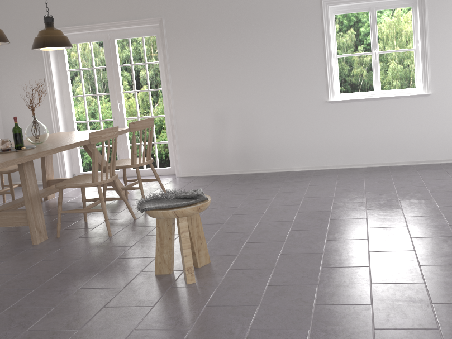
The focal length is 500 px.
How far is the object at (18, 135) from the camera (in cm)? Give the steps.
Edge pixels: (15, 116), (19, 150)
Real size ≈ 31.5 cm
Apparent size = √((19 − 15)² + (150 − 116)²) = 34 px
Depth = focal length × real size / apparent size = 500 × 31.5 / 34 = 463.2 cm
